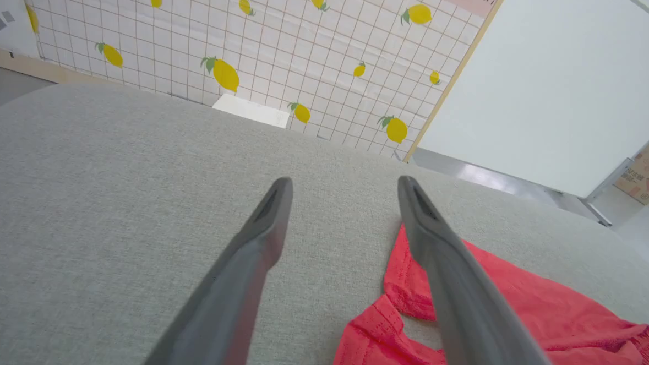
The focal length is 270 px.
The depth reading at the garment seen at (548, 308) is 0.26 m.
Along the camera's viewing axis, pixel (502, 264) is 0.30 m out.
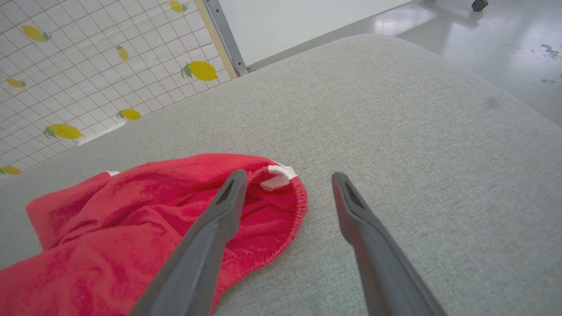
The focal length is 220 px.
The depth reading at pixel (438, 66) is 0.28 m.
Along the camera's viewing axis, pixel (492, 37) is 0.79 m out.
